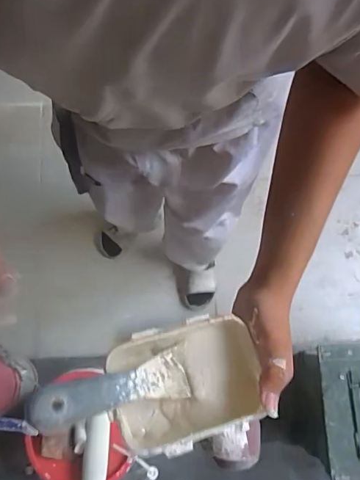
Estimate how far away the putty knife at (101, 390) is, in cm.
35.9
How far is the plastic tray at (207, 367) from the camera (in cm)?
39.4
